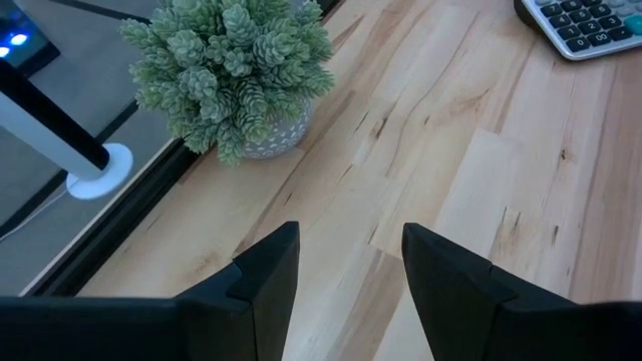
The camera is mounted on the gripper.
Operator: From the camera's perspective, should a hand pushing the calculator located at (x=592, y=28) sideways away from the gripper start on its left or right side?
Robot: left
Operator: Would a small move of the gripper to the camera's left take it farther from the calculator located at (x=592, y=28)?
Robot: yes
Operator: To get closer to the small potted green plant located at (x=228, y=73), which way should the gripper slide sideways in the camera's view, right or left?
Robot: left
